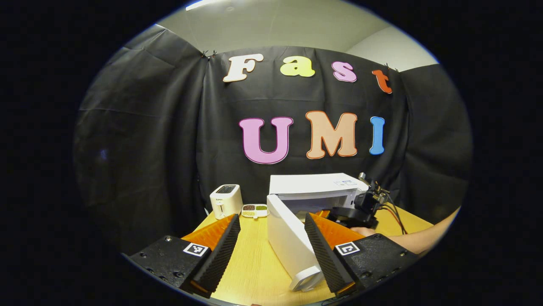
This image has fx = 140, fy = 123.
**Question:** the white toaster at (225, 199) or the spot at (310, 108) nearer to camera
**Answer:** The white toaster at (225, 199)

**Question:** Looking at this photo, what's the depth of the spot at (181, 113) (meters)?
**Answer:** 0.650 m

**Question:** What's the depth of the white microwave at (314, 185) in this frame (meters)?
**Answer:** 0.513 m

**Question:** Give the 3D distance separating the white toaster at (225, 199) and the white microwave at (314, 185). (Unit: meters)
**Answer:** 0.400 m

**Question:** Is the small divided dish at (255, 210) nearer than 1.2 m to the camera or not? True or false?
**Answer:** True

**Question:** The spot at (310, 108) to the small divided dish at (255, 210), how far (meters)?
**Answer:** 0.761 m

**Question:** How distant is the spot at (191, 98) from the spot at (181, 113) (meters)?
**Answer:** 0.154 m

